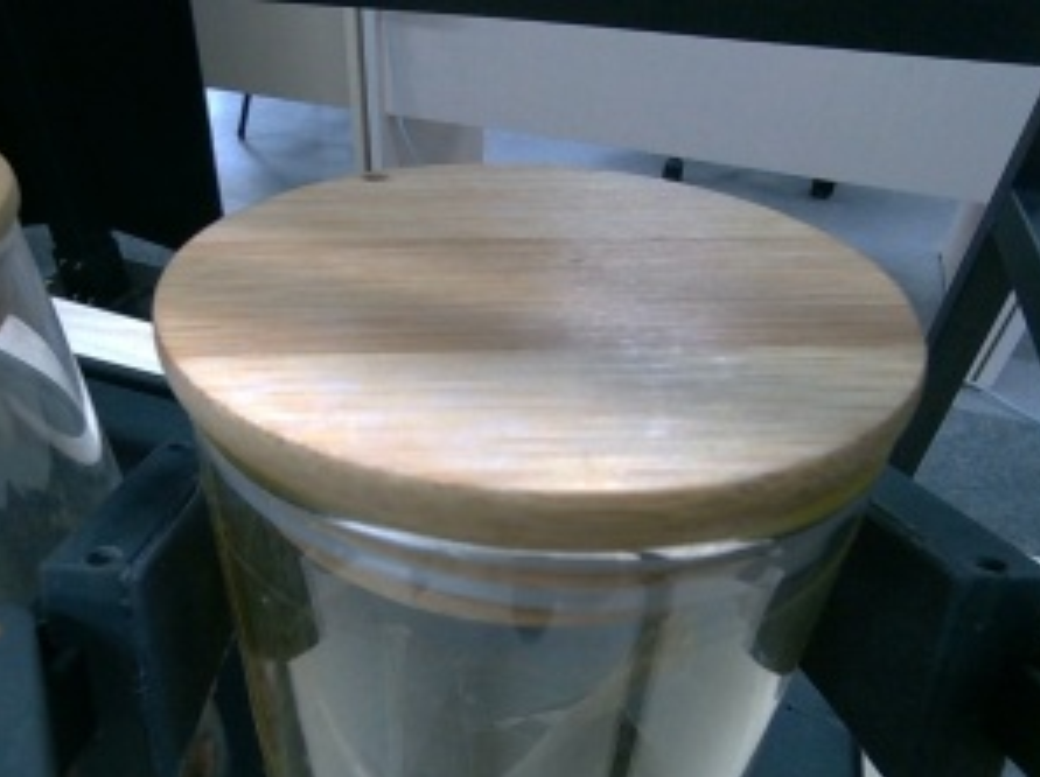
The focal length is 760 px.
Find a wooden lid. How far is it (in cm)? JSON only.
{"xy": [498, 358], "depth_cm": 6.2}
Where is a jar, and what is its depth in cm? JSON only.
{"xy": [548, 379], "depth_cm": 5.9}
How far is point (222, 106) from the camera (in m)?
2.572
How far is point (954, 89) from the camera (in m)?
1.095
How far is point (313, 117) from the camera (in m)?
2.498
